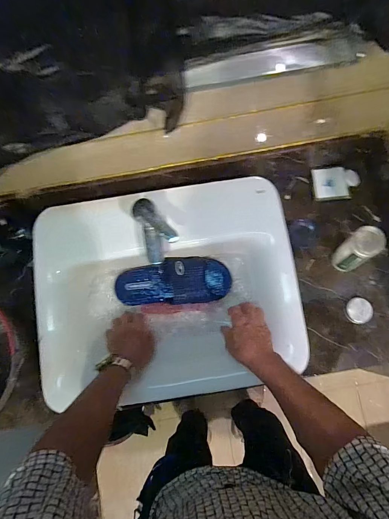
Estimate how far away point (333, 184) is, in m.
0.752
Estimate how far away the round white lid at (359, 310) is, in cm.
71.8
